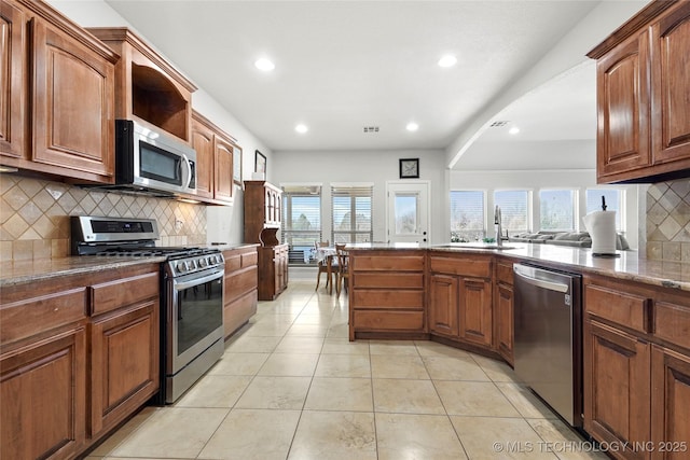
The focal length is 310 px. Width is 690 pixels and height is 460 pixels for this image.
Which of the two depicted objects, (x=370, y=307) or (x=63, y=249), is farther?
(x=370, y=307)

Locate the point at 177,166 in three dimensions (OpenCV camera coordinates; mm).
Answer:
(-1356, -515, 2508)

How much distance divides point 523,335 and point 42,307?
102 inches

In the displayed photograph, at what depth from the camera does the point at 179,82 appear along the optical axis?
8.48 ft

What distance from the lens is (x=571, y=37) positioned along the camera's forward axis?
264cm

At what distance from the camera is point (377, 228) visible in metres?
6.79

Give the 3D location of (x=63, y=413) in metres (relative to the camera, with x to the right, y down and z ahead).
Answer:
(-1.17, 0.76, 1.29)

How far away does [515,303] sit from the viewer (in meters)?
2.21

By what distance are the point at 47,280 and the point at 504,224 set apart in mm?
8459

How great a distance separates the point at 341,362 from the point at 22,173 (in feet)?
7.83

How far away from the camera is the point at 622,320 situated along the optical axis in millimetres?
1342

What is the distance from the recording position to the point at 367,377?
7.53ft

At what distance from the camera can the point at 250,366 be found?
249cm

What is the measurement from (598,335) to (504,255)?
3.23 ft

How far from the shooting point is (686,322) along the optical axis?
108cm

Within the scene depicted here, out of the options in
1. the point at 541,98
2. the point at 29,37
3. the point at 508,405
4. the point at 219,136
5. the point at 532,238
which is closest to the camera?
the point at 29,37

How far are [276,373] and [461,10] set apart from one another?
3142 mm

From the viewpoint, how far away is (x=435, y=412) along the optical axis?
186 centimetres

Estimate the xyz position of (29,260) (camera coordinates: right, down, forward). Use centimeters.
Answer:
(-175, 17, 172)

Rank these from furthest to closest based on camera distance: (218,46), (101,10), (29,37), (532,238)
1. (532,238)
2. (218,46)
3. (101,10)
4. (29,37)

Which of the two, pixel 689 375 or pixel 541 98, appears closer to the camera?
pixel 689 375

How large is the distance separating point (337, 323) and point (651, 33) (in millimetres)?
3354

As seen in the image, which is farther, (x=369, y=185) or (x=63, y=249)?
(x=369, y=185)
